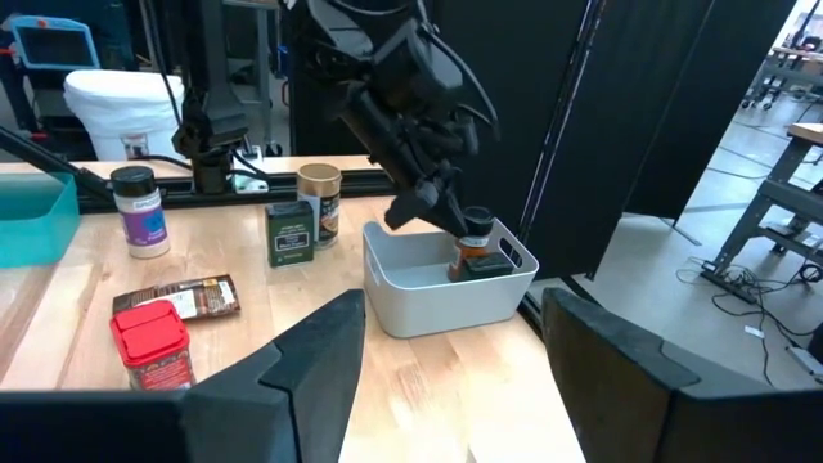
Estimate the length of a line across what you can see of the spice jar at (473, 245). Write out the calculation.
Physical size ≈ 3.9 cm
Edge pixels: (455, 241), (485, 249)
Size in the image = √((485 − 455)² + (249 − 241)²) = 31 px
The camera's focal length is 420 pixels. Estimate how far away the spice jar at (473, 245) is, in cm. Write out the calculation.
Depth = focal length × physical size / size in the image = 420 × 3.9 / 31 = 52.8 cm
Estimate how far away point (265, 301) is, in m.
0.50
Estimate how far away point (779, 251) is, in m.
2.66
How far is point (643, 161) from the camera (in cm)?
176.6
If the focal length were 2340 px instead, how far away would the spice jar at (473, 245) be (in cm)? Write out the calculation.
Depth = focal length × physical size / size in the image = 2340 × 3.9 / 31 = 294.4 cm
